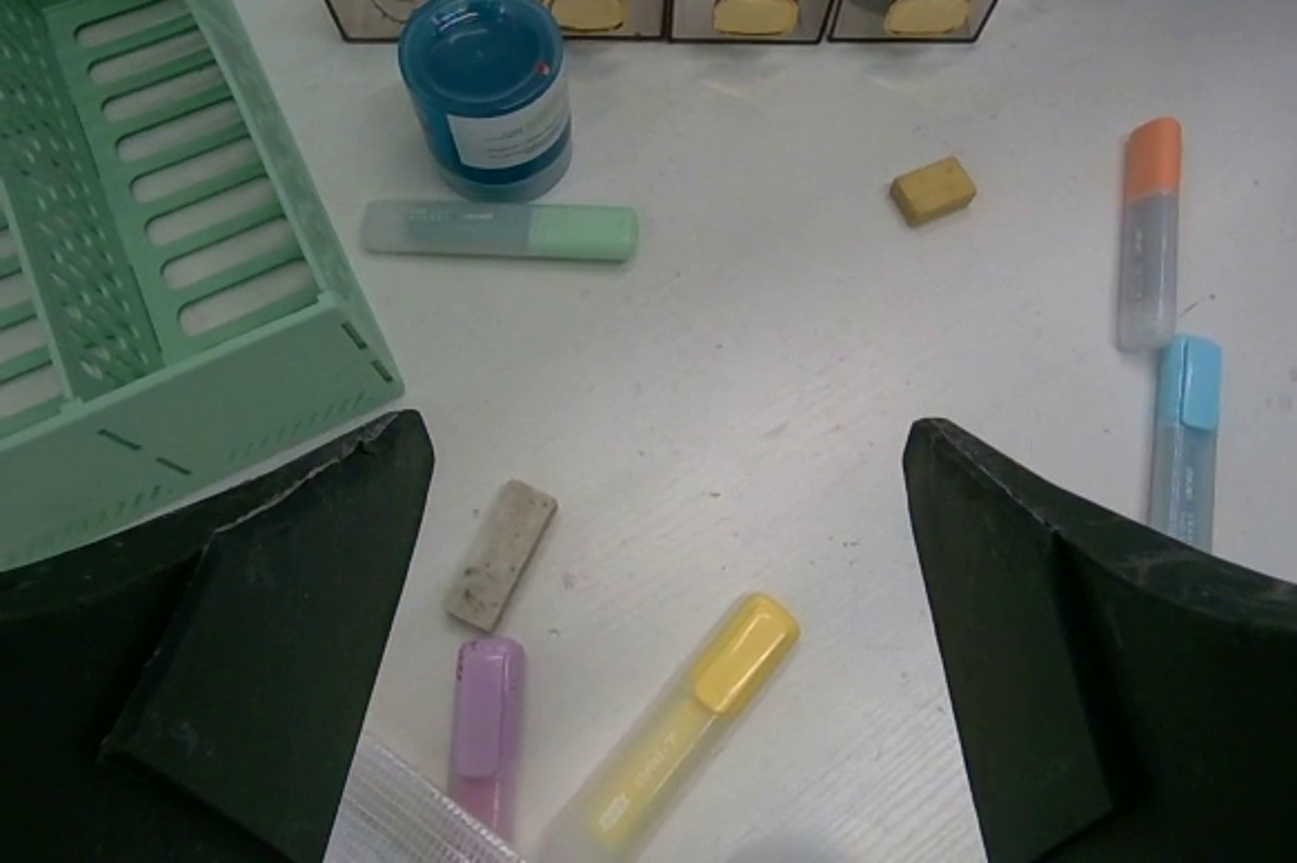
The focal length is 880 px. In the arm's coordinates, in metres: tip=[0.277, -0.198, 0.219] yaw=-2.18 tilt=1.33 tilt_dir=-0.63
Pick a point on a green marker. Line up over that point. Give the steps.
Green marker: pixel (403, 227)
Where the gripper would land: (643, 608)
Offset right in the picture ≈ -0.109 m
Offset up in the picture ≈ 0.154 m
Picture right, in the arm's axes = (cos(yaw), sin(yaw)) = (cos(-2.18), sin(-2.18)) = (-0.572, -0.820)
Picture up, in the arm's axes = (-sin(yaw), cos(yaw)) = (0.820, -0.572)
Move = offset right × picture right + offset up × picture up = -0.109 × (-0.572, -0.820) + 0.154 × (0.820, -0.572) = (0.189, 0.001) m
Target = tip + move = (0.277, -0.198) + (0.189, 0.001) = (0.466, -0.197) m
Distance to move = √(0.189² + 0.001²) = 0.189 m
Lined up already (within 0.02 m)? 0.189 ≥ 0.02, so no
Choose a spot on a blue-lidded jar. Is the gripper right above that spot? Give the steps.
Blue-lidded jar: pixel (481, 50)
Where the gripper would land: (643, 608)
Offset right in the picture ≈ -0.071 m
Offset up in the picture ≈ 0.196 m
Picture right, in the arm's axes = (cos(yaw), sin(yaw)) = (cos(-2.18), sin(-2.18)) = (-0.572, -0.820)
Picture up, in the arm's axes = (-sin(yaw), cos(yaw)) = (0.820, -0.572)
Move = offset right × picture right + offset up × picture up = -0.071 × (-0.572, -0.820) + 0.196 × (0.820, -0.572) = (0.201, -0.054) m
Target = tip + move = (0.277, -0.198) + (0.201, -0.054) = (0.478, -0.252) m
Distance to move = √(0.201² + (-0.054)²) = 0.208 m
Lined up (within 0.02 m)? 0.208 ≥ 0.02, so no
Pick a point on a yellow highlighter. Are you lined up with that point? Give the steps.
Yellow highlighter: pixel (639, 779)
Where the gripper would land: (643, 608)
Offset right in the picture ≈ 0.000 m
Offset up in the picture ≈ -0.058 m
Picture right, in the arm's axes = (cos(yaw), sin(yaw)) = (cos(-2.18), sin(-2.18)) = (-0.572, -0.820)
Picture up, in the arm's axes = (-sin(yaw), cos(yaw)) = (0.820, -0.572)
Move = offset right × picture right + offset up × picture up = 0.000 × (-0.572, -0.820) + (-0.058) × (0.820, -0.572) = (-0.048, 0.033) m
Target = tip + move = (0.277, -0.198) + (-0.048, 0.033) = (0.229, -0.165) m
Distance to move = √((-0.048)² + 0.033²) = 0.058 m
Lined up (within 0.02 m)? 0.058 ≥ 0.02, so no
